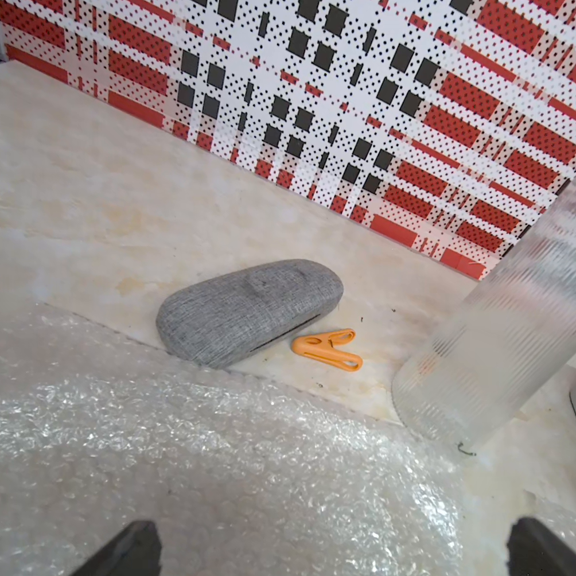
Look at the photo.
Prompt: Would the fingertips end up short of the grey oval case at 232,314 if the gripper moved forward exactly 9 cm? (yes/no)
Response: yes

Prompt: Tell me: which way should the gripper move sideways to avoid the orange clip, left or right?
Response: right

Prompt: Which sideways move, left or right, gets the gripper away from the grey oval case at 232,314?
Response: right

